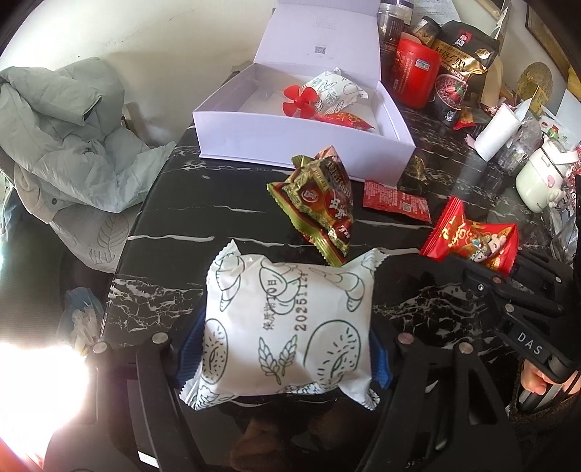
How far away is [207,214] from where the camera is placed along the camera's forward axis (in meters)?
0.193

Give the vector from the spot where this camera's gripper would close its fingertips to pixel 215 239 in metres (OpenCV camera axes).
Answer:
(-0.056, -0.029, 0.049)

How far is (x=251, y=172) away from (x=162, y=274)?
13.3 cm

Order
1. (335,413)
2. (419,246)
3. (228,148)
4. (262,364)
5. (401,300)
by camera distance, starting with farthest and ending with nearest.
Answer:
1. (228,148)
2. (419,246)
3. (401,300)
4. (335,413)
5. (262,364)

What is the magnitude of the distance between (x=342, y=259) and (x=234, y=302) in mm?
100

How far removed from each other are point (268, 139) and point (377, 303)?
0.176 metres

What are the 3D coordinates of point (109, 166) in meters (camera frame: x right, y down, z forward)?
(-0.526, -0.199, 0.501)

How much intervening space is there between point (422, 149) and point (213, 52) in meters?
0.612

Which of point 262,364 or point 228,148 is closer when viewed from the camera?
point 262,364

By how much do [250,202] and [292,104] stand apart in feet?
0.575

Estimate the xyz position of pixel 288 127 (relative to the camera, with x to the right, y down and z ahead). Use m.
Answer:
(0.005, -0.096, 0.188)

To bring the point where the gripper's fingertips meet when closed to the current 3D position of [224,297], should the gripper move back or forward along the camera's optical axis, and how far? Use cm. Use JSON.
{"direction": "back", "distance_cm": 4.7}

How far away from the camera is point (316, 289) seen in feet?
0.255

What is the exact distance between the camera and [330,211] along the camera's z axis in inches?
5.73

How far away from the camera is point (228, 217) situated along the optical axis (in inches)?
7.56

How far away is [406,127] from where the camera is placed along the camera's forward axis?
19.4 centimetres

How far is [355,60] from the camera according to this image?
293 millimetres

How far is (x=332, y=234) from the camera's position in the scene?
6.21 inches

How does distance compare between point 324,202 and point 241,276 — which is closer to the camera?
point 241,276

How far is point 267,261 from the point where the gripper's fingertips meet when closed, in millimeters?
46

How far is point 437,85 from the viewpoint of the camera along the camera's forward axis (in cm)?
33.6

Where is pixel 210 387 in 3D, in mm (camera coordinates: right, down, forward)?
(-29, 61, 69)

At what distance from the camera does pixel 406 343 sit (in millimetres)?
68

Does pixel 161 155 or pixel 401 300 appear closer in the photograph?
pixel 401 300

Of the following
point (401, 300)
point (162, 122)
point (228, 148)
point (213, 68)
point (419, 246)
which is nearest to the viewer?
point (401, 300)

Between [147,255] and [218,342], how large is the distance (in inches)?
5.22

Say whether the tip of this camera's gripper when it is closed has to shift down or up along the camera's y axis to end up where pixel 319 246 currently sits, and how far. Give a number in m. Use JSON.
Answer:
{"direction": "up", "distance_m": 0.025}
